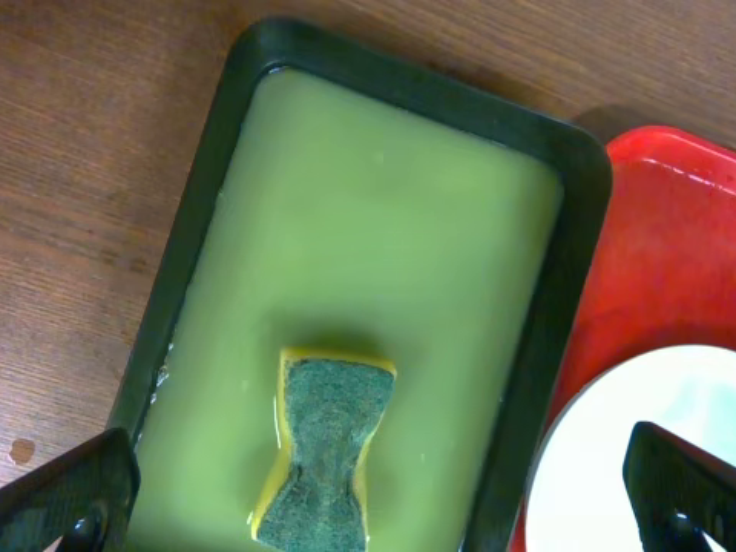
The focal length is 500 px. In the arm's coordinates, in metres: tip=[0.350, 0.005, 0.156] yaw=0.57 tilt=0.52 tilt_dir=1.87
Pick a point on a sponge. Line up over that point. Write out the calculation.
Sponge: at (333, 385)
Going straight down, the gripper lands at: (337, 361)
Error right in the picture ≈ -0.002 m
Error up in the picture ≈ -0.011 m
Picture right, in the arm's axes = (cos(yaw), sin(yaw)) = (cos(0.57), sin(0.57)) = (0.842, 0.540)
Picture up, in the arm's axes = (-sin(yaw), cos(yaw)) = (-0.540, 0.842)
Move = error right · picture right + error up · picture up = -0.002 · (0.842, 0.540) + (-0.011) · (-0.540, 0.842) = (0.004, -0.010) m
Goal = tip + move = (0.350, 0.005) + (0.004, -0.010) = (0.354, -0.005) m
Distance to move = √(0.004² + (-0.010)²) = 0.011 m
Lined up before the move (within 0.02 m)? 0.011 < 0.02, so yes
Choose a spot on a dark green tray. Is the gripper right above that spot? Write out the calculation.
Dark green tray: at (282, 43)
Going straight down, the gripper lands at: (337, 361)
Error right in the picture ≈ -0.029 m
Error up in the picture ≈ 0.148 m
Picture right, in the arm's axes = (cos(yaw), sin(yaw)) = (cos(0.57), sin(0.57)) = (0.842, 0.540)
Picture up, in the arm's axes = (-sin(yaw), cos(yaw)) = (-0.540, 0.842)
Move = error right · picture right + error up · picture up = -0.029 · (0.842, 0.540) + 0.148 · (-0.540, 0.842) = (-0.104, 0.109) m
Goal = tip + move = (0.350, 0.005) + (-0.104, 0.109) = (0.246, 0.114) m
Distance to move = √((-0.104)² + 0.109²) = 0.151 m
Lined up (within 0.02 m)? 0.151 ≥ 0.02, so no
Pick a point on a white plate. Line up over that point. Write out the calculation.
White plate: at (695, 388)
Going straight down, the gripper lands at: (337, 361)
Error right in the picture ≈ 0.210 m
Error up in the picture ≈ -0.021 m
Picture right, in the arm's axes = (cos(yaw), sin(yaw)) = (cos(0.57), sin(0.57)) = (0.842, 0.540)
Picture up, in the arm's axes = (-sin(yaw), cos(yaw)) = (-0.540, 0.842)
Move = error right · picture right + error up · picture up = 0.210 · (0.842, 0.540) + (-0.021) · (-0.540, 0.842) = (0.188, 0.096) m
Goal = tip + move = (0.350, 0.005) + (0.188, 0.096) = (0.538, 0.101) m
Distance to move = √(0.188² + 0.096²) = 0.211 m
Lined up before the move (within 0.02 m)? 0.211 ≥ 0.02, so no
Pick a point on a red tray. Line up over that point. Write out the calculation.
Red tray: at (732, 267)
Going straight down, the gripper lands at: (337, 361)
Error right in the picture ≈ 0.237 m
Error up in the picture ≈ 0.051 m
Picture right, in the arm's axes = (cos(yaw), sin(yaw)) = (cos(0.57), sin(0.57)) = (0.842, 0.540)
Picture up, in the arm's axes = (-sin(yaw), cos(yaw)) = (-0.540, 0.842)
Move = error right · picture right + error up · picture up = 0.237 · (0.842, 0.540) + 0.051 · (-0.540, 0.842) = (0.172, 0.171) m
Goal = tip + move = (0.350, 0.005) + (0.172, 0.171) = (0.522, 0.176) m
Distance to move = √(0.172² + 0.171²) = 0.243 m
Lined up before the move (within 0.02 m)? 0.243 ≥ 0.02, so no
